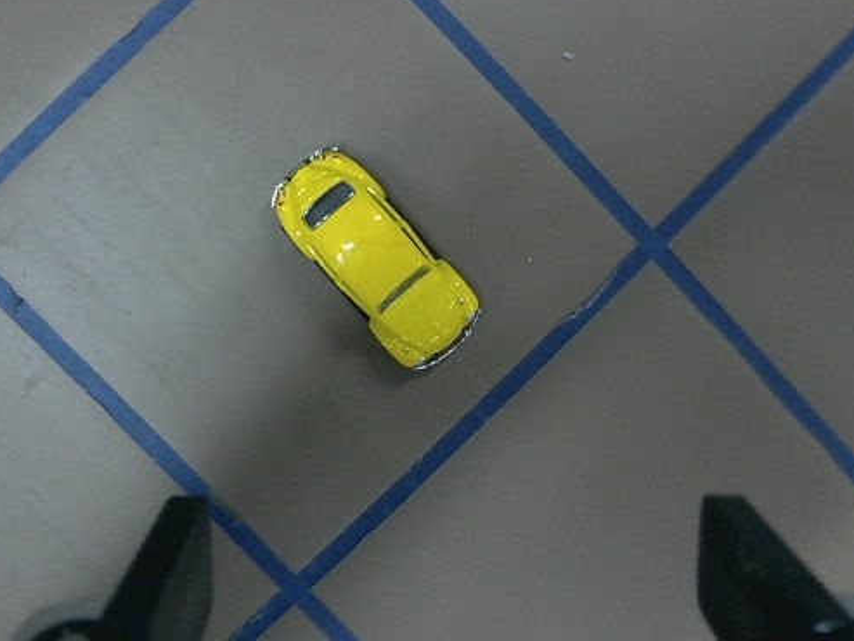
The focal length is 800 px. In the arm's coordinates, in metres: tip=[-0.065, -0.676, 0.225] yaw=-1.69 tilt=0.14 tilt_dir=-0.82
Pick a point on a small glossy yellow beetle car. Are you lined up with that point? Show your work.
Small glossy yellow beetle car: pixel (336, 215)
Going straight down, the gripper lands at: (372, 345)
Error right in the picture ≈ -0.017 m
Error up in the picture ≈ 0.062 m
Picture right, in the arm's axes = (cos(yaw), sin(yaw)) = (cos(-1.69), sin(-1.69)) = (-0.119, -0.993)
Picture up, in the arm's axes = (-sin(yaw), cos(yaw)) = (0.993, -0.119)
Move = error right × picture right + error up × picture up = -0.017 × (-0.119, -0.993) + 0.062 × (0.993, -0.119) = (0.064, 0.010) m
New position = tip + move = (-0.065, -0.676) + (0.064, 0.010) = (-0.001, -0.666) m
Distance to move = √(0.064² + 0.010²) = 0.065 m
Lined up (within 0.02 m)? 0.065 ≥ 0.02, so no
